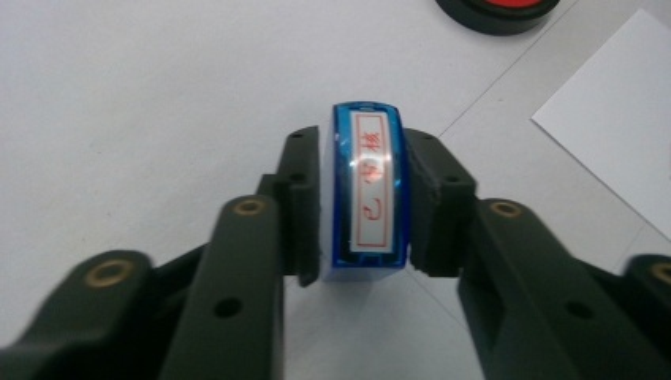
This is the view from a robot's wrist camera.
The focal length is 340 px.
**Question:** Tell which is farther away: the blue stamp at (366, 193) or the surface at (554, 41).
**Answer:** The surface at (554, 41) is further.

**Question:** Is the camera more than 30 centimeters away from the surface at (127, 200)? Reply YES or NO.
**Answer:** NO

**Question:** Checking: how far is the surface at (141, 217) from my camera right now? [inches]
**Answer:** Looks like 5.2 inches.

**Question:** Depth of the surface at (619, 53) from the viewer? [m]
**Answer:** I'd estimate 0.176 meters.

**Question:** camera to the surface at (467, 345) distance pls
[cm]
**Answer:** About 12.6 centimeters from the camera.

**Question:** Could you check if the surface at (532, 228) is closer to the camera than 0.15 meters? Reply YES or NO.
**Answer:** YES

